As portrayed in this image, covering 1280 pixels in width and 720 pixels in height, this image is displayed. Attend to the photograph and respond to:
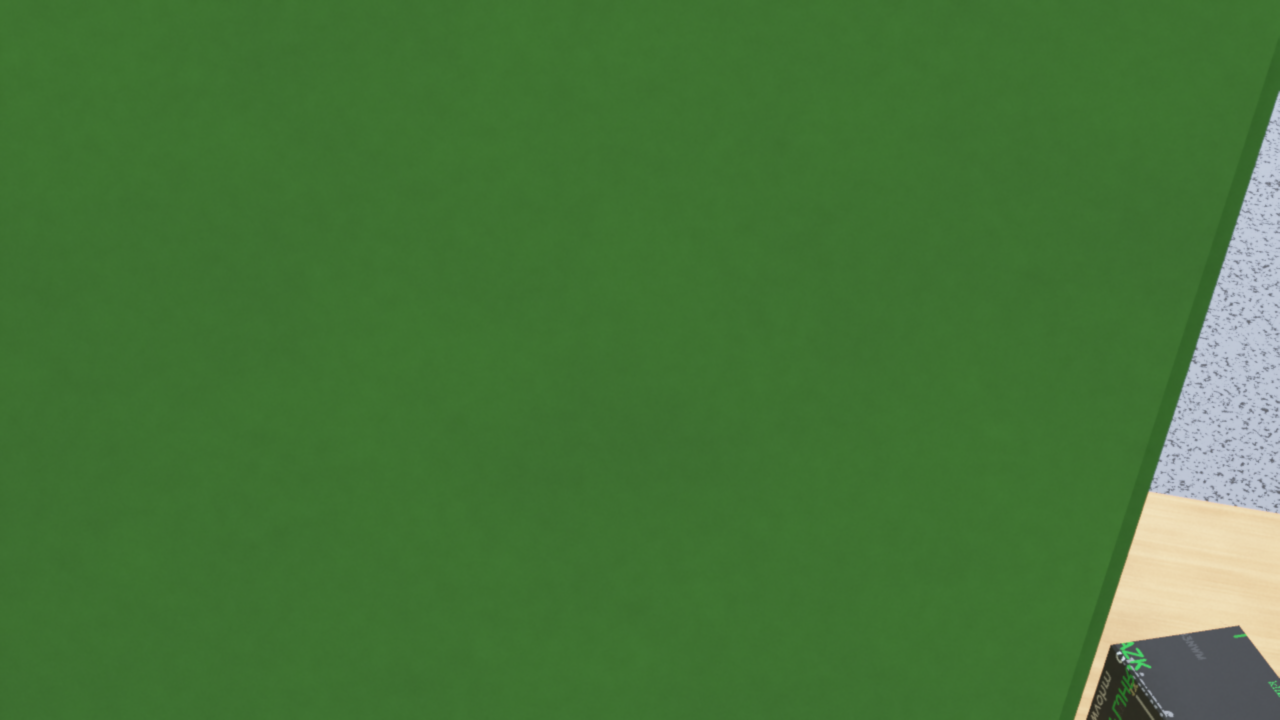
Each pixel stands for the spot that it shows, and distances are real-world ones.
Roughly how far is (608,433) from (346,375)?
3.6 cm

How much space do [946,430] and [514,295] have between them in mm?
61

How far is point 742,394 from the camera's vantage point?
41.0 cm

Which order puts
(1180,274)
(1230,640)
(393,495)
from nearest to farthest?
1. (1180,274)
2. (393,495)
3. (1230,640)

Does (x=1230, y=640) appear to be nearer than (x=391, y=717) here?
No

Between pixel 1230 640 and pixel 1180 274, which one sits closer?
pixel 1180 274

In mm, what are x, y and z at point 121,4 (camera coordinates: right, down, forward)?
(-65, -44, 381)

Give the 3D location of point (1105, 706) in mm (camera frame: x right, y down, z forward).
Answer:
(137, 102, 898)

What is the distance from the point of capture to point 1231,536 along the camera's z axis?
3.390 ft

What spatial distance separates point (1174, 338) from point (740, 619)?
76mm

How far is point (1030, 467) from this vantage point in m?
0.41

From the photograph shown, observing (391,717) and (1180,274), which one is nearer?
(1180,274)

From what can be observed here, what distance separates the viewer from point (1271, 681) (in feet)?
2.92

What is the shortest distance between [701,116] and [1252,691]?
1.777 ft

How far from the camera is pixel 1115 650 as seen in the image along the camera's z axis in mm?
890

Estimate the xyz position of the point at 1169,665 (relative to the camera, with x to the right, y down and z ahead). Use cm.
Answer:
(15.4, 8.9, 88.8)

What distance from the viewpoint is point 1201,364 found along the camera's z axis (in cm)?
112.0

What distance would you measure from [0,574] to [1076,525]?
153 millimetres

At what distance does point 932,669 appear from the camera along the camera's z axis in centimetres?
43.7

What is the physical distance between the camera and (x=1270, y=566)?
3.357ft

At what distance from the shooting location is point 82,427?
420 mm

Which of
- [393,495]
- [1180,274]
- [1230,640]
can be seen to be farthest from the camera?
[1230,640]

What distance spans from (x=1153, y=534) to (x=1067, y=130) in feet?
2.17
